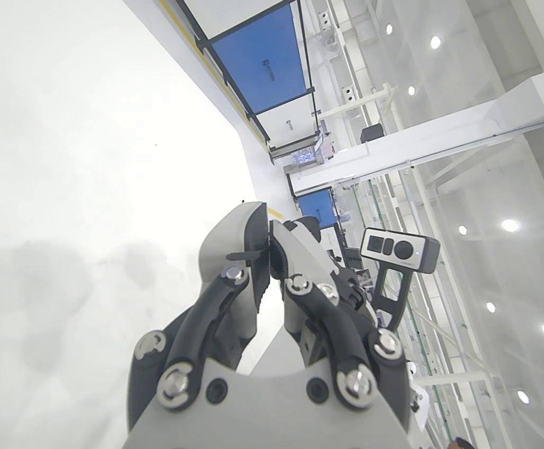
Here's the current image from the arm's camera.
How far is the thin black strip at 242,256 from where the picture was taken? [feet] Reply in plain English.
Depth: 0.4ft.
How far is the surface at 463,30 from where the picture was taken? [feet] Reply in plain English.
Depth: 9.1ft.
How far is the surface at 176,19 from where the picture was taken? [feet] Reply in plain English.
Depth: 4.5ft.
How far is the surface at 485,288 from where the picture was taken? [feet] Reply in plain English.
Depth: 12.1ft.
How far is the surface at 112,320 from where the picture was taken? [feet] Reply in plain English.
Depth: 0.7ft.
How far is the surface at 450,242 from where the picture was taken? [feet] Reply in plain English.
Depth: 13.3ft.
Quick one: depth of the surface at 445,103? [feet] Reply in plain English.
Maybe 10.8ft.
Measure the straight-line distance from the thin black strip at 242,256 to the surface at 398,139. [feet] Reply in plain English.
Straight line: 11.2ft.
